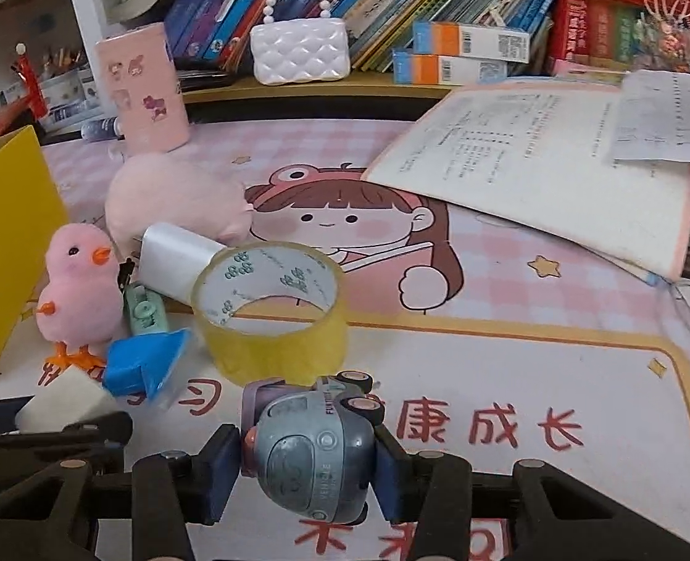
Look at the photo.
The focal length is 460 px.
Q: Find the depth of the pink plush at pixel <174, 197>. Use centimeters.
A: 29.6 centimeters
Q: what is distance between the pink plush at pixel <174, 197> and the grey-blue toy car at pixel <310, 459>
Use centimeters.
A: 23.4 centimeters
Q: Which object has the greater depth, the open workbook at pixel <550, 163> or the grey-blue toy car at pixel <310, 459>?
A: the open workbook
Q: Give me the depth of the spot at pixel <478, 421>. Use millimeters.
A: 222 millimeters
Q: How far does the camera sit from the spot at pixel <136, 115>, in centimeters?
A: 48.9 centimeters
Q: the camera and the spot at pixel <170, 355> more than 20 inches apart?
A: no
